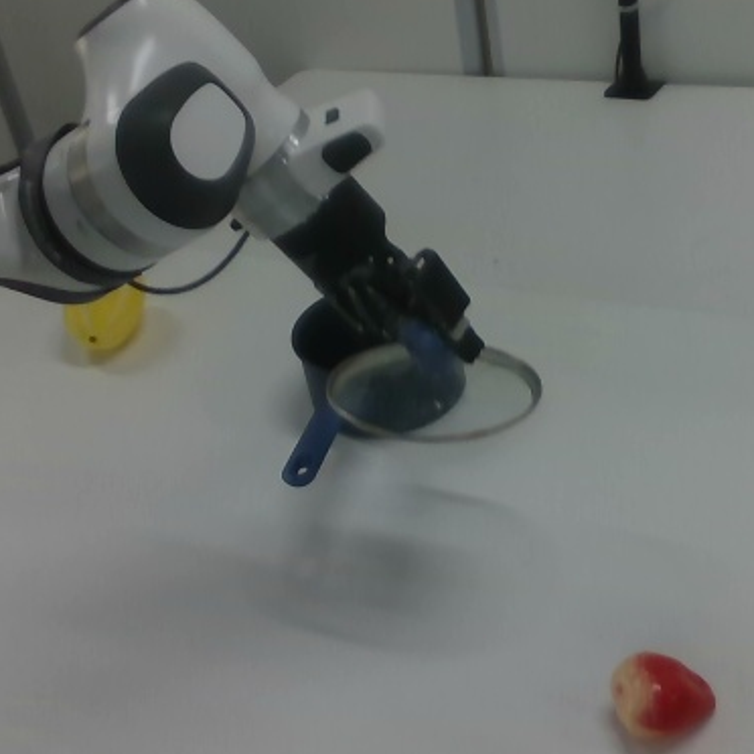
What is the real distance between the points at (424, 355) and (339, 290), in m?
0.086
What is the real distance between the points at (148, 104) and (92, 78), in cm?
5.4
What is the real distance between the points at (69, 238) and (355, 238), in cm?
19.9
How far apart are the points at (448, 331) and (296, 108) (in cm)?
19.9
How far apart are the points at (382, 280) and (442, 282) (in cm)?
4.8
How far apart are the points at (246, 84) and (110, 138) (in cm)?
11.8
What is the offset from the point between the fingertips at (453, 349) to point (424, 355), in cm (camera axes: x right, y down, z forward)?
-2.3, 0.5, 1.8
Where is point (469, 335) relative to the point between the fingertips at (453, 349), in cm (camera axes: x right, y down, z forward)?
1.2, -1.1, -4.2
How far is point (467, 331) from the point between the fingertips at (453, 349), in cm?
4.6
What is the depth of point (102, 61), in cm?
75.8
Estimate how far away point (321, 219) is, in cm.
85.1
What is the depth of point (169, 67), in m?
0.763
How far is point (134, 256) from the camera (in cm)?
77.0
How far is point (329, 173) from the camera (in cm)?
83.3
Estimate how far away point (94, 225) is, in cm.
74.7
